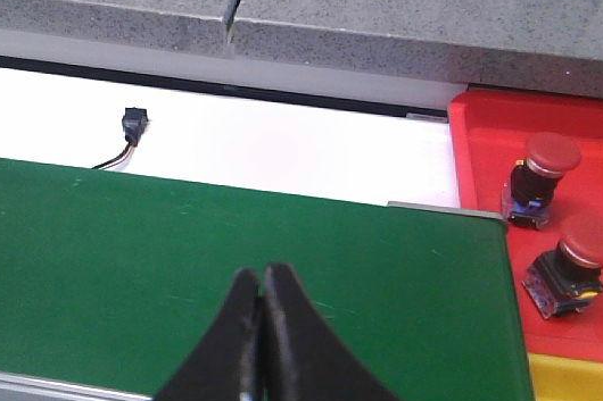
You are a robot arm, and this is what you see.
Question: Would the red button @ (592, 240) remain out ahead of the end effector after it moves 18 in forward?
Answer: No

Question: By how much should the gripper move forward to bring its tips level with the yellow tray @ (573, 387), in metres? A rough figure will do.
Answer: 0.18 m

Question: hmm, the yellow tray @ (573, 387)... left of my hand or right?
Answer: Right

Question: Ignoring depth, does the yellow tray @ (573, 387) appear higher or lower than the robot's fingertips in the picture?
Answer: Lower

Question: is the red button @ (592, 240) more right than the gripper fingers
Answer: Yes

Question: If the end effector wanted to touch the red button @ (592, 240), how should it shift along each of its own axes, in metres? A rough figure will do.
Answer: 0.20 m right, then 0.10 m down, then 0.22 m forward

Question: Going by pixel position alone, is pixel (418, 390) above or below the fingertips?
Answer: Below

